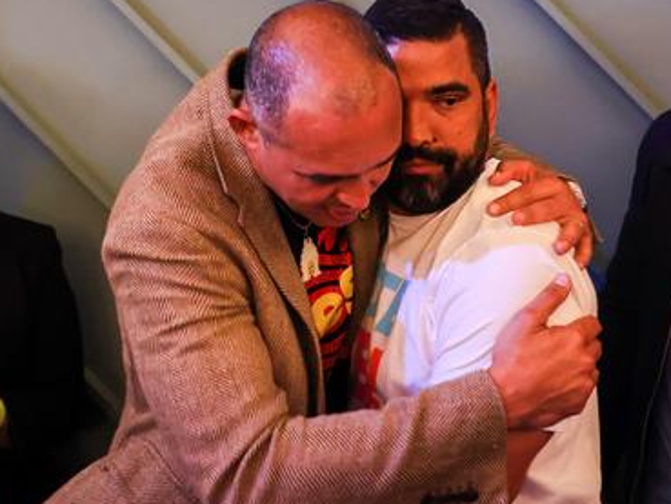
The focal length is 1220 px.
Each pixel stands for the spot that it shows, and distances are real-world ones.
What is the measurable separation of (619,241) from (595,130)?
30cm

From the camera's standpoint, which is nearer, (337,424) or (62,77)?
(337,424)

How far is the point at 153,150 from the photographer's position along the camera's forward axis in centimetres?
183

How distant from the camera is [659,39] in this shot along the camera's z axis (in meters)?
2.50

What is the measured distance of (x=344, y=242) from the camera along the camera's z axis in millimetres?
1917

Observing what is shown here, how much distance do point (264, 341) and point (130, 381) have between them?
29cm

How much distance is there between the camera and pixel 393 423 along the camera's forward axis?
1.60 m

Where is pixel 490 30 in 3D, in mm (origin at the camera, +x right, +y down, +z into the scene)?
(323, -464, 2558)

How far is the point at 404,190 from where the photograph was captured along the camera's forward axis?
1865mm

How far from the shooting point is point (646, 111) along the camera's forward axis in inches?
99.1

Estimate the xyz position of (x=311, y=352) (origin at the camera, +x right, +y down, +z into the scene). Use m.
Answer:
(-0.03, 0.15, 1.81)

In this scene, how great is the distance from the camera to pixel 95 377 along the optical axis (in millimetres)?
2852

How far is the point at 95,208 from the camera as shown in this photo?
2785mm

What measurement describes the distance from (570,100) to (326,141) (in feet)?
3.51

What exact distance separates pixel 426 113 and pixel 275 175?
0.26m

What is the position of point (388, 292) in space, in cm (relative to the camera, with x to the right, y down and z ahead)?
(8, 6, 189)

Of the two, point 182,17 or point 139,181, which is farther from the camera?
point 182,17

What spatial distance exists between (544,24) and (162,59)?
0.83 metres

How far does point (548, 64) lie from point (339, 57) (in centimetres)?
103

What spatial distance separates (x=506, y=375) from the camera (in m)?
1.61

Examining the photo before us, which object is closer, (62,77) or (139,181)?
(139,181)
